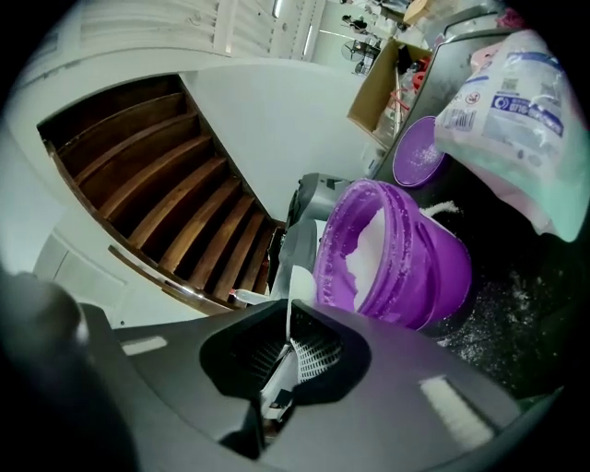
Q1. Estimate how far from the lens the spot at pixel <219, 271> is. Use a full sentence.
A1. The camera's distance to the spot at pixel <219, 271> comes out to 1200 millimeters.

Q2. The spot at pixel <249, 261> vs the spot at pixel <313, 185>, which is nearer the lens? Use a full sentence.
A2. In the depth comparison of the spot at pixel <249, 261> and the spot at pixel <313, 185>, the closer one is the spot at pixel <313, 185>.

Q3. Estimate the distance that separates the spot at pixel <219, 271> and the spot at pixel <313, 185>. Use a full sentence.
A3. The spot at pixel <219, 271> and the spot at pixel <313, 185> sit about 1122 millimeters from each other.

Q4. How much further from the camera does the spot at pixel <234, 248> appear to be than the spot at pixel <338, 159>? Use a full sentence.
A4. The additional distance from the camera to the spot at pixel <234, 248>, beyond the spot at pixel <338, 159>, is 248 millimeters.

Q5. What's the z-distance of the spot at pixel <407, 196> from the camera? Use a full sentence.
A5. The picture puts the spot at pixel <407, 196> at a depth of 90 millimeters.

